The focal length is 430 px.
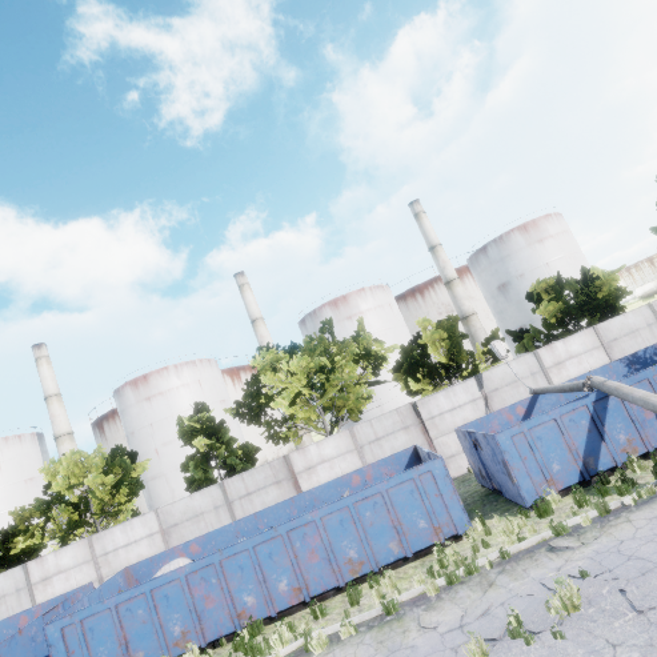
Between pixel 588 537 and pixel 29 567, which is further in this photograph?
pixel 29 567

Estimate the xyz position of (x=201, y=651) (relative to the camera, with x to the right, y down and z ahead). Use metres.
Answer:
(-3.39, 8.70, 11.41)

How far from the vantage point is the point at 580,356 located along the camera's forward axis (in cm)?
1930

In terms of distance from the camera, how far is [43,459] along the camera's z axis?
55653mm

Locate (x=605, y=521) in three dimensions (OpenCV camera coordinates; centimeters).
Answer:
(627, 439, 944)

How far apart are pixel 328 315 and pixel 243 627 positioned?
40.8 meters

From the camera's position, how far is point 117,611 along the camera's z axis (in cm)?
1155

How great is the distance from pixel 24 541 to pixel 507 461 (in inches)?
820

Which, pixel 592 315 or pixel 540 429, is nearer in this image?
pixel 540 429

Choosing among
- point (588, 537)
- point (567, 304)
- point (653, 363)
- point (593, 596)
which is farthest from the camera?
point (567, 304)

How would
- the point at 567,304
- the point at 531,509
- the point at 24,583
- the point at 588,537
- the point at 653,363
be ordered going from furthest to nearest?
the point at 567,304 > the point at 24,583 > the point at 653,363 > the point at 531,509 > the point at 588,537

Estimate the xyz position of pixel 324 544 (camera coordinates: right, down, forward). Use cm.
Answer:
(-10, 596, 1163)

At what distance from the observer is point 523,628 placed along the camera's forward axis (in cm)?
685

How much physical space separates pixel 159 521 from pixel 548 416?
53.2 feet

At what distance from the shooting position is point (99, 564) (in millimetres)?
18353

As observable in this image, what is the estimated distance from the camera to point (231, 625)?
11.4 meters

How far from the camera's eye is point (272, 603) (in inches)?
449

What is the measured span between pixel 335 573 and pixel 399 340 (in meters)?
40.6

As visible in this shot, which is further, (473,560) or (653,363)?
(653,363)

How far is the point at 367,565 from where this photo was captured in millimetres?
11523

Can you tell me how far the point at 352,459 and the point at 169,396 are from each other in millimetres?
36426

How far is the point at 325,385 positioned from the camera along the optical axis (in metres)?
21.9

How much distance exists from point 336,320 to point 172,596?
40.2m
